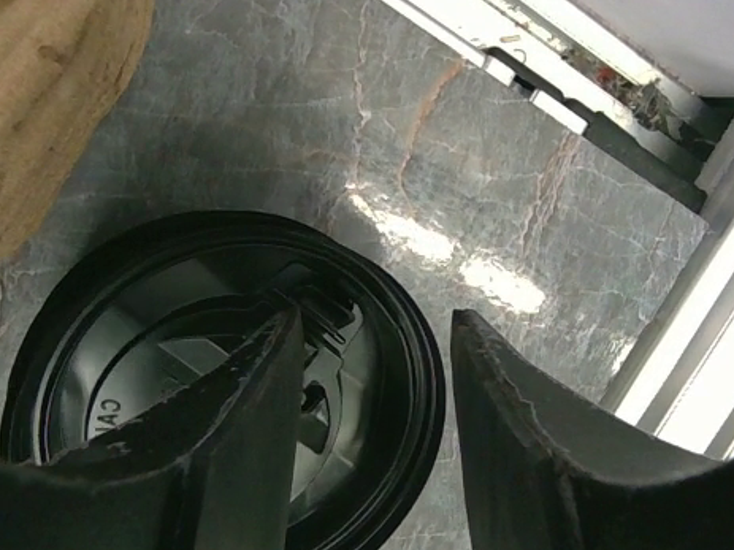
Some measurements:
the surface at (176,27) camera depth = 17.0cm.
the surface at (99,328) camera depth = 15.1cm.
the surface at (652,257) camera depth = 21.0cm.
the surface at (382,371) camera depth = 17.1cm.
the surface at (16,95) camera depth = 9.3cm.
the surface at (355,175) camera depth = 18.7cm.
